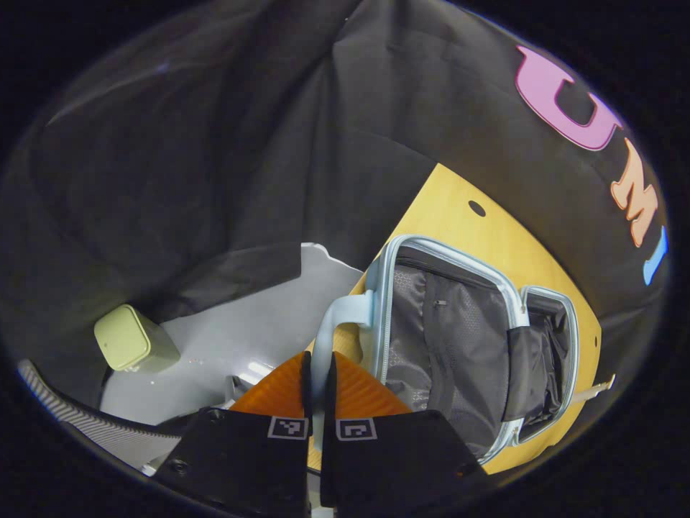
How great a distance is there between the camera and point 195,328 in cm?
70.4

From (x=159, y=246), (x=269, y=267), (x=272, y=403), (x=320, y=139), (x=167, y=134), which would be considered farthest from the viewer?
(x=269, y=267)

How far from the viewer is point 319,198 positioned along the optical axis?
813 millimetres

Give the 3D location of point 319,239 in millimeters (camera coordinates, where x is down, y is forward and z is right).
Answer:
(-101, 1019, -113)

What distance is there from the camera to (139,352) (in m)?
0.385

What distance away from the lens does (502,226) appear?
482 mm

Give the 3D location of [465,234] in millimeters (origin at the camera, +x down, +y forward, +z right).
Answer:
(-56, 411, 240)

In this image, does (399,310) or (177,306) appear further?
(177,306)

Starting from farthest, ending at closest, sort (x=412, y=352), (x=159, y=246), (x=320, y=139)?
(x=320, y=139)
(x=159, y=246)
(x=412, y=352)

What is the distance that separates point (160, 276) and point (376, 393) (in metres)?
0.662

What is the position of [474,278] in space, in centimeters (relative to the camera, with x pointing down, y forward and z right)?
(2.6, 25.3, 16.2)

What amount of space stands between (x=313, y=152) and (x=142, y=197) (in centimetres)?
48.7

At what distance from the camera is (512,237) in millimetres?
467

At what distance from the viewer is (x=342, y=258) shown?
42.95 inches

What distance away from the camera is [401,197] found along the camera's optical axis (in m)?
0.719

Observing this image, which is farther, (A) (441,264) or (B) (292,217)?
(B) (292,217)

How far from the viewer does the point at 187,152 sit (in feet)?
1.053

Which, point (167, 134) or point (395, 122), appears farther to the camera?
point (395, 122)

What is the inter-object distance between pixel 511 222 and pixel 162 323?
1.242 meters

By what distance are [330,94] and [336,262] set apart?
0.806 m

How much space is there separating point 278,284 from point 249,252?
0.811 feet

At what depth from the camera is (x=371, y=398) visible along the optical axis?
87 millimetres

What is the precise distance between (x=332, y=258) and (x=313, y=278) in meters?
0.159
